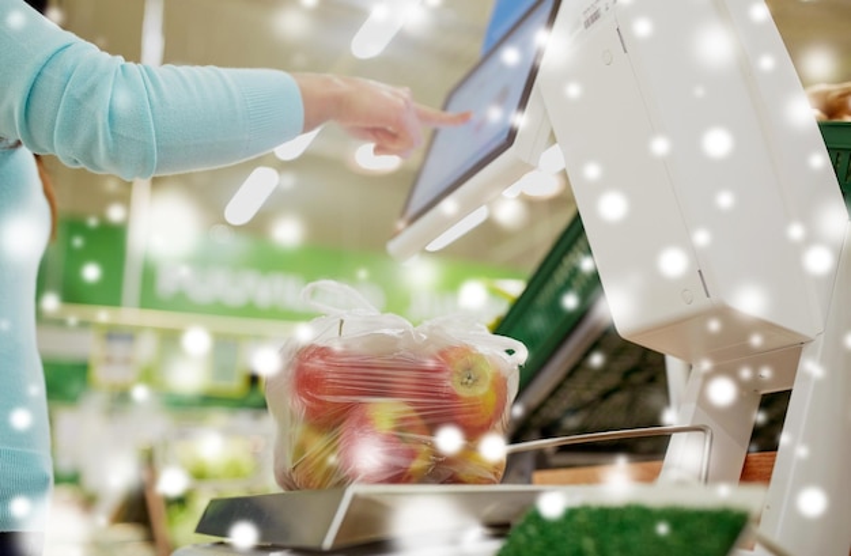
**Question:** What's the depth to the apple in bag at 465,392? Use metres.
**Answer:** 1.115 m

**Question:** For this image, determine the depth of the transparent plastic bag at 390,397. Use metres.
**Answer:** 1.101 m

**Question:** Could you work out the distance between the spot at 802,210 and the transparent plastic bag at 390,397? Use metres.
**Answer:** 0.392 m

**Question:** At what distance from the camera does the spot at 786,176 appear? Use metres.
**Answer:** 1.152 m

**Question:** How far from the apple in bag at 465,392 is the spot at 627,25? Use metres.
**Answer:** 0.352 m

